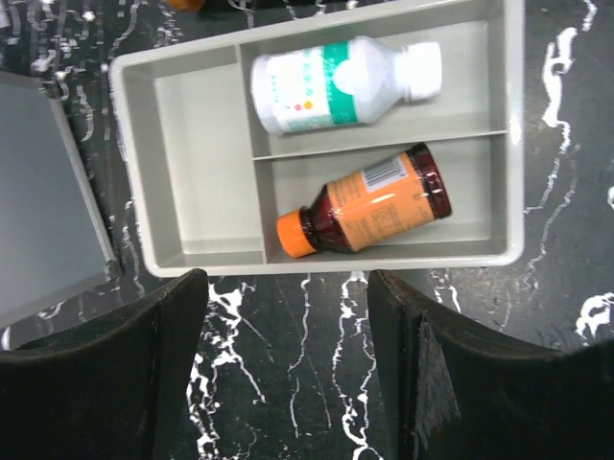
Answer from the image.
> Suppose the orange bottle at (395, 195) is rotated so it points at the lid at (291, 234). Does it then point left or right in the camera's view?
left
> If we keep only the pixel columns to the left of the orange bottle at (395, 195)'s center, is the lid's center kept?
yes
